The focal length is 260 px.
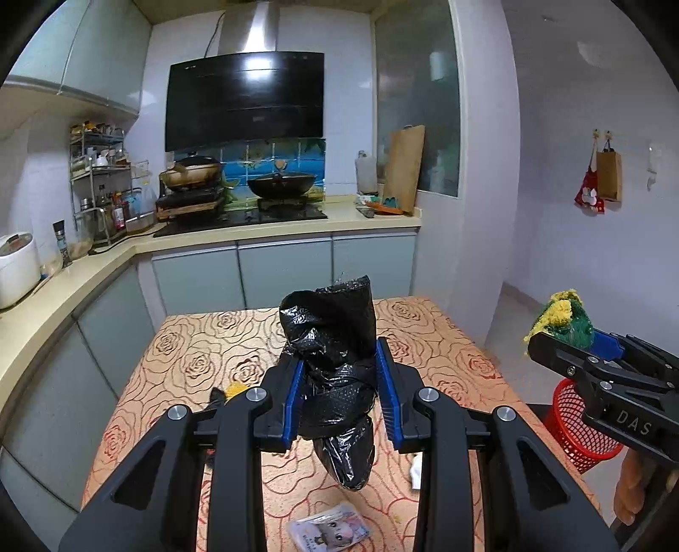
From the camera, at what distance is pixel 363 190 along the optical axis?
1.427 meters

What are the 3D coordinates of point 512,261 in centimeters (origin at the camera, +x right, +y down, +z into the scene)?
(158.0, -18.6, 200.4)

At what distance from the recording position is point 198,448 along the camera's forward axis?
0.059 m

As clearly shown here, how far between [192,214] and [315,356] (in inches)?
45.57

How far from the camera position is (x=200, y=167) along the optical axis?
901 mm

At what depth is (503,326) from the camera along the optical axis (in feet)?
5.316

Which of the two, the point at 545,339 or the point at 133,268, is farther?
the point at 133,268

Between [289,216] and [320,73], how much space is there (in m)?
0.829

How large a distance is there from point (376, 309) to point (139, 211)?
4.166 ft

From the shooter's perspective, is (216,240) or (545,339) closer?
(545,339)

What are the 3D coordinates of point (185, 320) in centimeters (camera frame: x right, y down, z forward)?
(-35.4, 8.9, 52.3)

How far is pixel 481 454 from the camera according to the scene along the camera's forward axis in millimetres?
60

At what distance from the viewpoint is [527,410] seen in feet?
0.950

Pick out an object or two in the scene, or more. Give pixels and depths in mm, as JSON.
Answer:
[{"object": "crumpled black bag", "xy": [335, 374], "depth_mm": 105}, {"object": "table", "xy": [192, 353], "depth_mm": 426}]

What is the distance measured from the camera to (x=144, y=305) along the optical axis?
0.848 m

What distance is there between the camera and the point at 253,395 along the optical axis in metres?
0.074

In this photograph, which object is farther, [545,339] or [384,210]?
[384,210]

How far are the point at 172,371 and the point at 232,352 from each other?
0.402 ft
